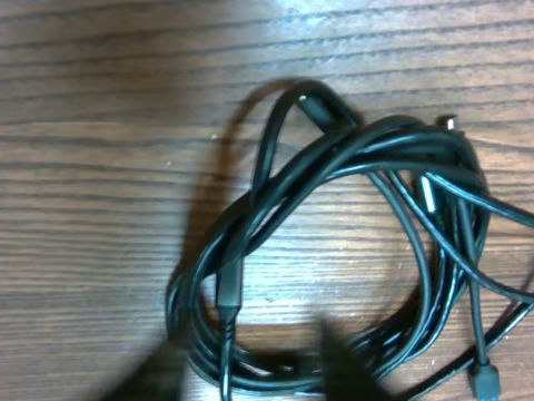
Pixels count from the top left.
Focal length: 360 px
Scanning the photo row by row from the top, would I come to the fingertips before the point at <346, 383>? Yes.
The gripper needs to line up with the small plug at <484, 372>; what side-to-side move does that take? Right by 13.0cm.
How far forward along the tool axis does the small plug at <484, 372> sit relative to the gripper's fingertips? 7.1cm.
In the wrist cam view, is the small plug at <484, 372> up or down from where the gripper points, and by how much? Down by 10.6cm.
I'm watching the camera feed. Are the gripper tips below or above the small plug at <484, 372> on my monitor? Above.
